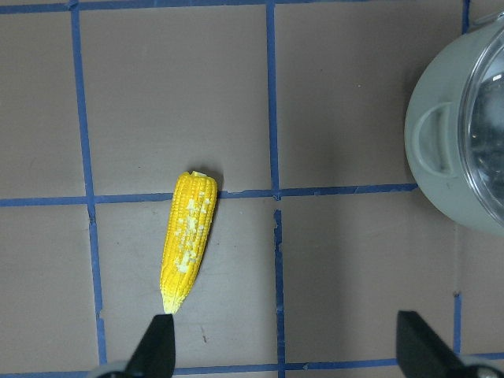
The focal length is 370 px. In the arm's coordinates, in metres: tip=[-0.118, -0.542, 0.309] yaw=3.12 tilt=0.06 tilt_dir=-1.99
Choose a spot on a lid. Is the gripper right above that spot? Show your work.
Lid: at (482, 133)
Where the gripper would land: (260, 220)
Error right in the picture ≈ 0.262 m
Error up in the picture ≈ 0.103 m
Picture right, in the arm's axes = (cos(yaw), sin(yaw)) = (cos(3.12), sin(3.12)) = (-1.000, 0.022)
Picture up, in the arm's axes = (-sin(yaw), cos(yaw)) = (-0.022, -1.000)
Move = error right × picture right + error up × picture up = 0.262 × (-1.000, 0.022) + 0.103 × (-0.022, -1.000) = (-0.264, -0.097) m
Goal = tip + move = (-0.118, -0.542) + (-0.264, -0.097) = (-0.382, -0.639) m
Distance to move = √((-0.264)² + (-0.097)²) = 0.281 m
Lined up (within 0.02 m)? 0.281 ≥ 0.02, so no
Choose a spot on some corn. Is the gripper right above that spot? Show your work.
Corn: at (194, 196)
Where the gripper would land: (260, 220)
Error right in the picture ≈ -0.077 m
Error up in the picture ≈ 0.037 m
Picture right, in the arm's axes = (cos(yaw), sin(yaw)) = (cos(3.12), sin(3.12)) = (-1.000, 0.022)
Picture up, in the arm's axes = (-sin(yaw), cos(yaw)) = (-0.022, -1.000)
Move = error right × picture right + error up × picture up = -0.077 × (-1.000, 0.022) + 0.037 × (-0.022, -1.000) = (0.076, -0.039) m
Goal = tip + move = (-0.118, -0.542) + (0.076, -0.039) = (-0.042, -0.581) m
Distance to move = √(0.076² + (-0.039)²) = 0.085 m
Lined up (within 0.02 m)? 0.085 ≥ 0.02, so no
